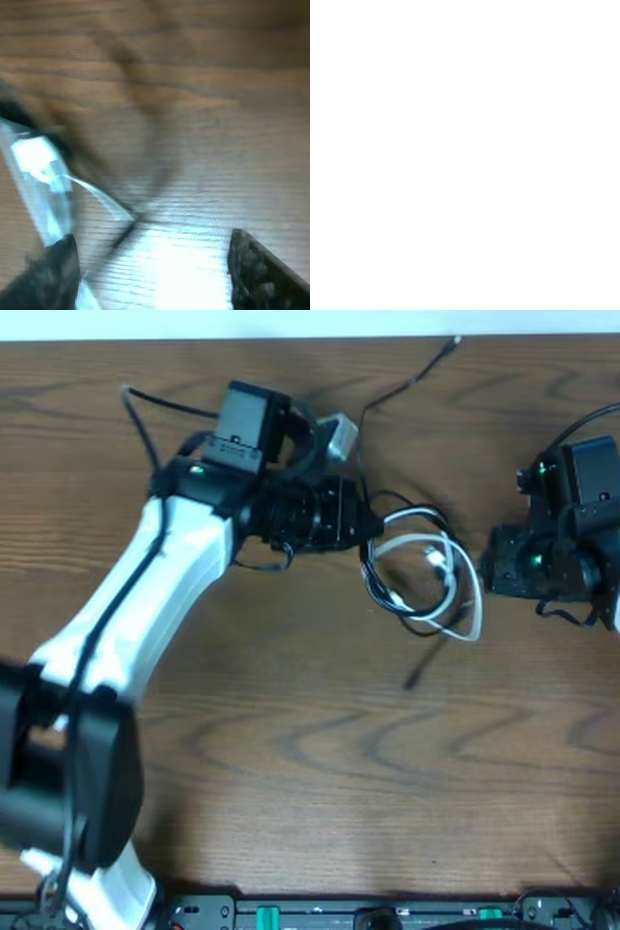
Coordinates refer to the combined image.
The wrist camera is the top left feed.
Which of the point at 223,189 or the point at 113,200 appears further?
the point at 113,200

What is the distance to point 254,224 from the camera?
0.207 metres

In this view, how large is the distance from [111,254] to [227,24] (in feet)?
0.599

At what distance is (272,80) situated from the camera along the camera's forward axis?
0.640 feet

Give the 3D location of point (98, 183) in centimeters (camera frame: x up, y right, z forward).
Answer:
(-2.1, -4.3, 23.2)

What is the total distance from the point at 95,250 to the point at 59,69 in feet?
0.465

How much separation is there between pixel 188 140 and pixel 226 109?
3.2 centimetres

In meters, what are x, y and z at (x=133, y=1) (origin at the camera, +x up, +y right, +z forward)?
(0.106, -0.015, 0.212)

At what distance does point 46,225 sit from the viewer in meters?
0.248

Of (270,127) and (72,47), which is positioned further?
(72,47)

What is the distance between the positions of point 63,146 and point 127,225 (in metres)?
0.078

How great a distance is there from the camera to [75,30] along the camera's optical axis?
0.736 feet

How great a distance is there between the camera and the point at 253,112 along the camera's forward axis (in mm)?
200

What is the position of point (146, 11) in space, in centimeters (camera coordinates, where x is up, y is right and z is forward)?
(9.8, -0.6, 21.0)

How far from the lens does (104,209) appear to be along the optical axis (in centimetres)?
23.3

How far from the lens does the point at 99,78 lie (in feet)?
0.733

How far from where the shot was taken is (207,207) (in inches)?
8.40

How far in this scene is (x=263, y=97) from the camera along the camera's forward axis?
0.648 feet

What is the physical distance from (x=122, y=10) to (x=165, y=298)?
0.689 feet

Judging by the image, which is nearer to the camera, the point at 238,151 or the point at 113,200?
the point at 238,151

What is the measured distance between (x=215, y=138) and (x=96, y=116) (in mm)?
87
